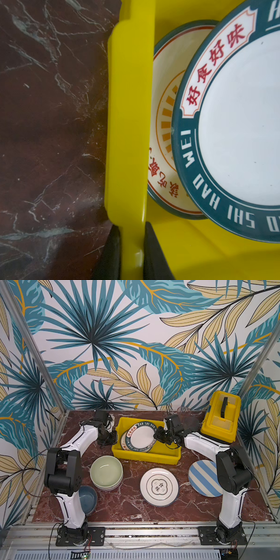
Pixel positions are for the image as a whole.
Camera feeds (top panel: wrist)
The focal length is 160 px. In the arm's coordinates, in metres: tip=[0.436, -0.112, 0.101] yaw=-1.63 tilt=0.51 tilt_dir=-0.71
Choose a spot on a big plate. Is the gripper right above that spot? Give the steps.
Big plate: at (271, 116)
Going straight down, the gripper lands at: (130, 230)
Gap right in the picture: about 0.136 m
Gap up in the picture: about 0.067 m
Picture right, in the arm's axes = (cos(yaw), sin(yaw)) = (cos(-1.63), sin(-1.63)) = (-0.059, -0.998)
Picture up, in the arm's axes = (-sin(yaw), cos(yaw)) = (0.998, -0.059)
Move = gap right * picture right + gap up * picture up = 0.136 * (-0.059, -0.998) + 0.067 * (0.998, -0.059) = (0.059, -0.140) m
Target = tip + move = (0.436, -0.112) + (0.059, -0.140) = (0.495, -0.252) m
Distance to move = sqrt(0.059^2 + (-0.140)^2) = 0.152 m
Lined up (within 0.02 m)? 0.152 >= 0.02, so no
